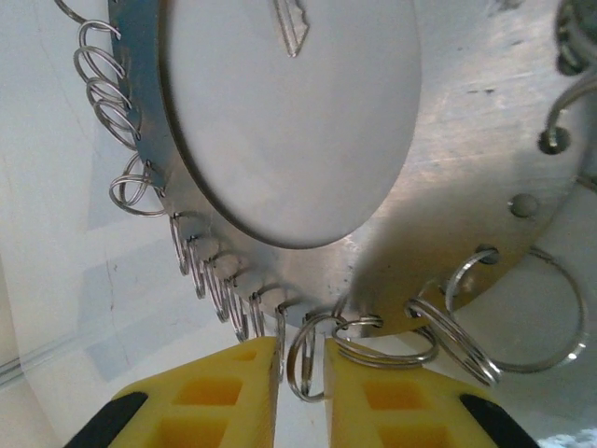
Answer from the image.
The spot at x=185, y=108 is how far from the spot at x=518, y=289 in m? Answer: around 0.110 meters
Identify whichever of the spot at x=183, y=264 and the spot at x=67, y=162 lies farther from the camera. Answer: the spot at x=67, y=162
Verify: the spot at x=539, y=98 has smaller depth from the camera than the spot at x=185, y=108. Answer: yep
